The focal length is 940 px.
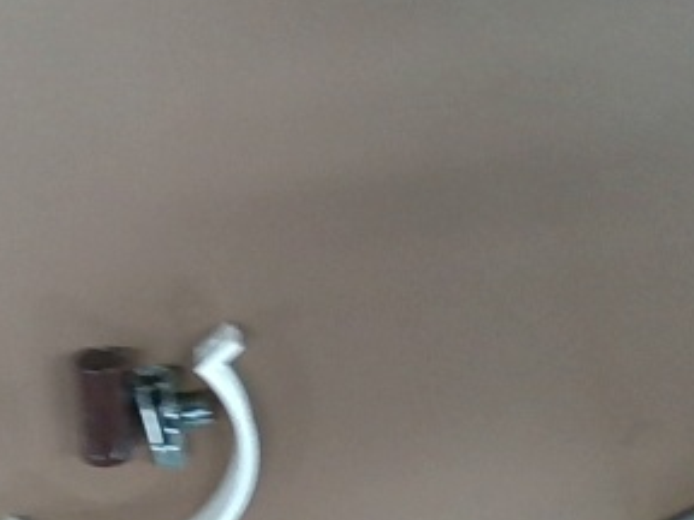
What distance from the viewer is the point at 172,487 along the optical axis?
54.0 centimetres

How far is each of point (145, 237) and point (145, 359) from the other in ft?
0.233

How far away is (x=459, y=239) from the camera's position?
1.750 ft

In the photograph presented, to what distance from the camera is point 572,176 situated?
53.9 centimetres

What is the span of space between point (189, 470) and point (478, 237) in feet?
0.701

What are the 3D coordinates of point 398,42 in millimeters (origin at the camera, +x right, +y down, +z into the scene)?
(24, -109, 489)

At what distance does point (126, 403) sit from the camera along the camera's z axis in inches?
19.42

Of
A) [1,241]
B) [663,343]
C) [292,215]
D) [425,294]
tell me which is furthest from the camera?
[663,343]

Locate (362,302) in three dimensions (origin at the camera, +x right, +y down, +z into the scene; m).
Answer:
(0.007, 0.024, 0.531)

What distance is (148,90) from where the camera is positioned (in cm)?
46.4

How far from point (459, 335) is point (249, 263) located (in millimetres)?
133

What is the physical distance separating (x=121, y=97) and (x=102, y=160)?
3.3 centimetres

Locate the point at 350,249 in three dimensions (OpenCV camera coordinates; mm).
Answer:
(1, -5, 519)

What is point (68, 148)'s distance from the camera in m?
0.462

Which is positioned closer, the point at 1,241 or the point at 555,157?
the point at 1,241

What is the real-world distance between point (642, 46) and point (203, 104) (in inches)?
9.16

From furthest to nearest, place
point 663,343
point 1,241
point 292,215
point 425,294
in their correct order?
point 663,343
point 425,294
point 292,215
point 1,241

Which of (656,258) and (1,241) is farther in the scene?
(656,258)

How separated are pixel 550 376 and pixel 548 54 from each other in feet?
0.623

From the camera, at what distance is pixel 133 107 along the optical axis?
0.465 meters

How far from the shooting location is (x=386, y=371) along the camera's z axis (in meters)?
0.550

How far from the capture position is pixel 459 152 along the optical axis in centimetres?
51.7

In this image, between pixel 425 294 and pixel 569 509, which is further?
pixel 569 509
